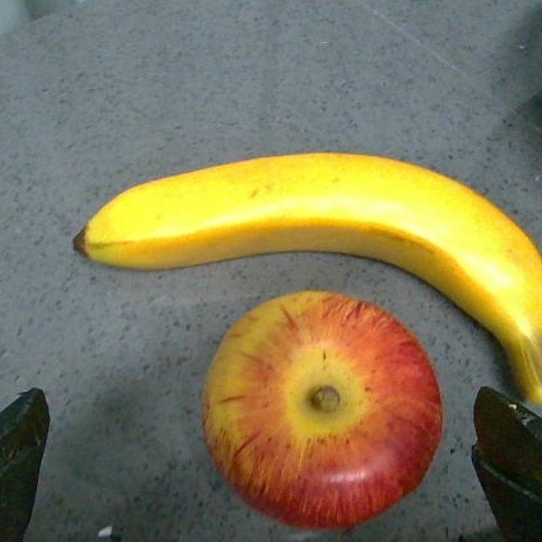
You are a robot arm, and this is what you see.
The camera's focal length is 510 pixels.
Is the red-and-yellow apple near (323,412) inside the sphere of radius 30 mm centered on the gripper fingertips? No.
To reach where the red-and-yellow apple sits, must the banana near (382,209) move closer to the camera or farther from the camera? Closer.
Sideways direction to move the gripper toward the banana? Right.
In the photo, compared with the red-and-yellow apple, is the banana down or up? Up.
